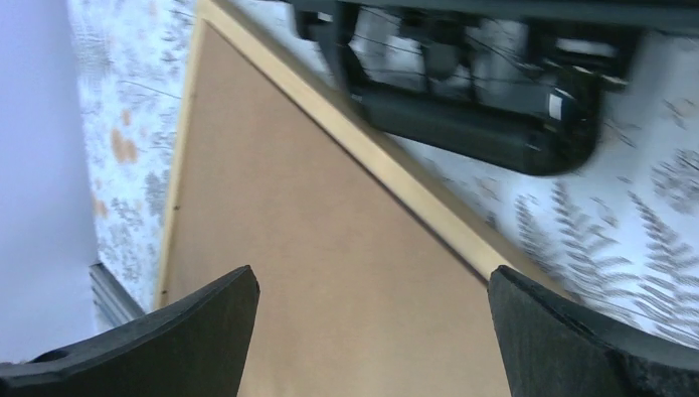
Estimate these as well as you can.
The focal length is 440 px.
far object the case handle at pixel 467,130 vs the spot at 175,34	the spot at 175,34
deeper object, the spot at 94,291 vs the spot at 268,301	the spot at 94,291
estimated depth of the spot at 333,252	280 mm
